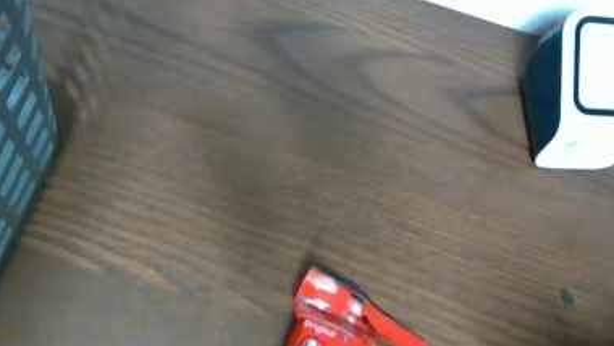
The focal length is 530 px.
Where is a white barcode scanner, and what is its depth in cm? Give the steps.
Position in the image: (587, 81)
Edge pixels: (586, 13), (586, 168)
Size in the image = 168 − 13 = 155 px
Physical size ≈ 13.9 cm
Distance = focal length × physical size / size in the image = 530 × 13.9 / 155 = 47.5 cm
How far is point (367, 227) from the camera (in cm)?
45.4
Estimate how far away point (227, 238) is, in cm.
43.1
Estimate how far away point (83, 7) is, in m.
0.47
